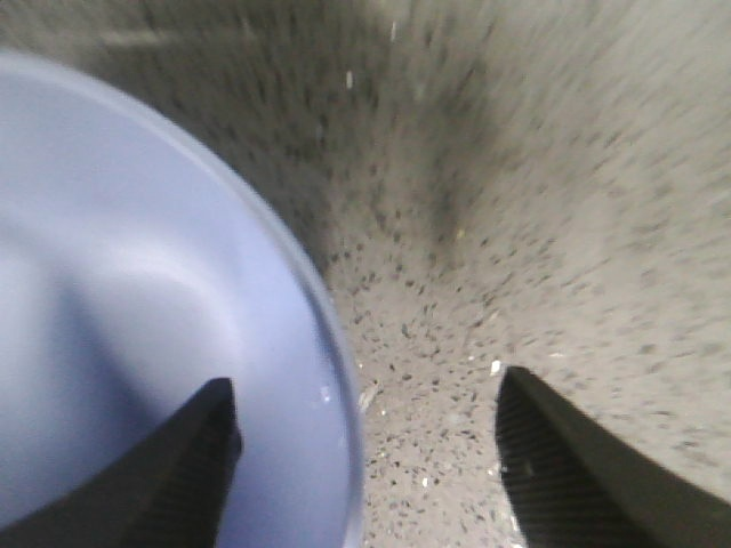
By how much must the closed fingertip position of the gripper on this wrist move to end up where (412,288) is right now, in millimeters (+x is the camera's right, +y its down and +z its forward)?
(12, -24, 50)

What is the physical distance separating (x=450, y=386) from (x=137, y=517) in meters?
0.115

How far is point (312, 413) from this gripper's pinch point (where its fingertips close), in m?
0.046

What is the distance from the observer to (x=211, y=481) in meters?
0.096

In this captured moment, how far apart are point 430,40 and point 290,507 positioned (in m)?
0.133

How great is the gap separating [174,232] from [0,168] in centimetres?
4.3

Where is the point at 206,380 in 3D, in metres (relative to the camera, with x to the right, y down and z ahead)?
(-0.050, 0.036, 0.170)

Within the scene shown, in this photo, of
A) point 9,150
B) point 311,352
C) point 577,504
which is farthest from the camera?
point 311,352

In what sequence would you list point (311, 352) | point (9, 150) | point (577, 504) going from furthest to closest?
point (311, 352) > point (9, 150) > point (577, 504)

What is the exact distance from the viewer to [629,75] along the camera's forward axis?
0.516 feet

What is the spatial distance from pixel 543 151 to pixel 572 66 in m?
0.024

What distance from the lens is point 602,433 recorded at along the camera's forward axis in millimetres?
88

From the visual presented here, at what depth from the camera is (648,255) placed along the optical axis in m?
0.162

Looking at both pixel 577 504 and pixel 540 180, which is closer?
pixel 577 504

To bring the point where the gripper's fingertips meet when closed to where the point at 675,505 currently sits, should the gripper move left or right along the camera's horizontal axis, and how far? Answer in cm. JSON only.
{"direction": "right", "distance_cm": 3.6}

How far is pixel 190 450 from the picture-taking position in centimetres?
8.7

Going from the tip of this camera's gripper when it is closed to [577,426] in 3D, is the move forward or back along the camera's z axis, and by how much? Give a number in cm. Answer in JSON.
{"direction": "back", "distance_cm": 2.8}

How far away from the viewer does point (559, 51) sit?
15.8cm

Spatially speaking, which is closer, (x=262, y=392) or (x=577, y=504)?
(x=577, y=504)

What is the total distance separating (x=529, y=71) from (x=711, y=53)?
0.161 feet

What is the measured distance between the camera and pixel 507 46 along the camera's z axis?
158 millimetres

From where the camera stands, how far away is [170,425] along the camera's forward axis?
0.093m

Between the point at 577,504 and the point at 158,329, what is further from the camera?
the point at 158,329

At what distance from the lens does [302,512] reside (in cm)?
14.4

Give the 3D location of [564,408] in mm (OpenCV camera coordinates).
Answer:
(33, 25, 95)

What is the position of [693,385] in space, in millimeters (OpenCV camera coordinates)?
(95, 36, 165)

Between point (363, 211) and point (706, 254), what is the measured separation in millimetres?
99
